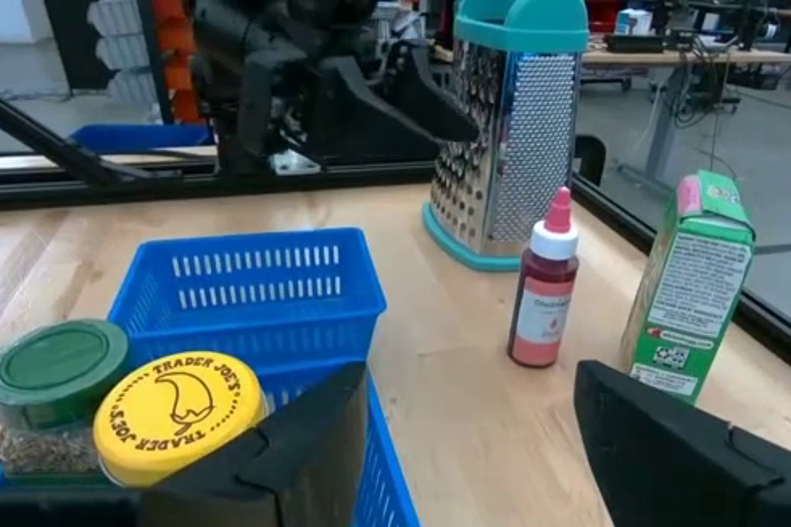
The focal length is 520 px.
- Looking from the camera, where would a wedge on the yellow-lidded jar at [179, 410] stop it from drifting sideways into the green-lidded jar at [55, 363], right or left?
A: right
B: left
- B
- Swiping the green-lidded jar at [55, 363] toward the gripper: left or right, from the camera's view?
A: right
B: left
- A
